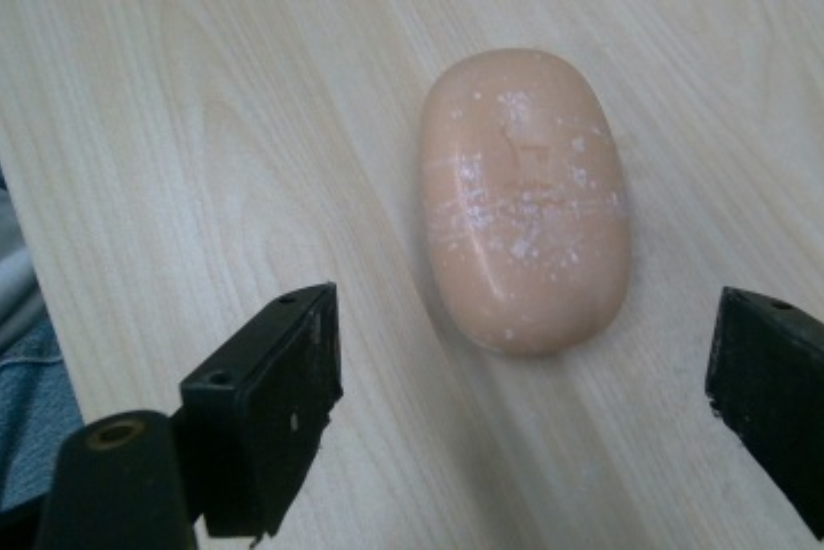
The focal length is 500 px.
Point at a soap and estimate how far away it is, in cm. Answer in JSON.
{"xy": [525, 195], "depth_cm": 13.3}
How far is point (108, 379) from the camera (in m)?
0.149
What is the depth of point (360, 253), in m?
0.158
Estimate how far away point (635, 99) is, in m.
0.168
